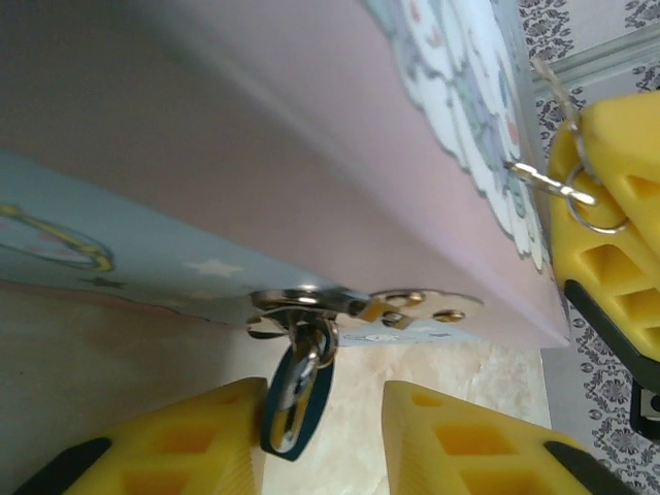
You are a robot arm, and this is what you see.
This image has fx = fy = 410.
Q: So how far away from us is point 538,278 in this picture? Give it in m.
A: 0.082
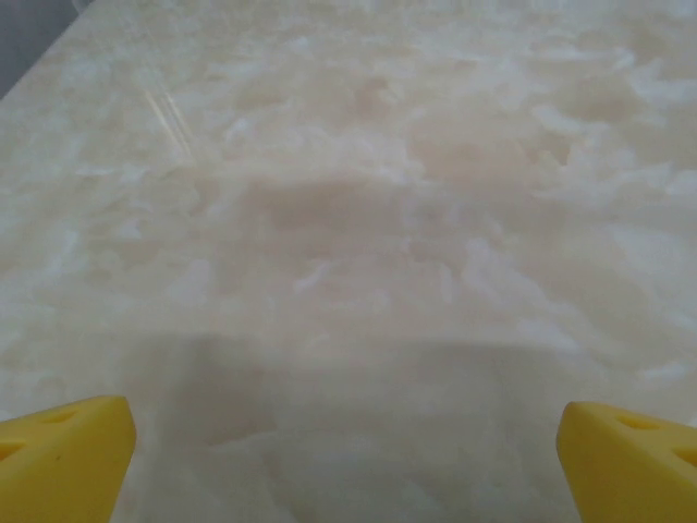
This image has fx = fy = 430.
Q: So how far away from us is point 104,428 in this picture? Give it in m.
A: 0.085
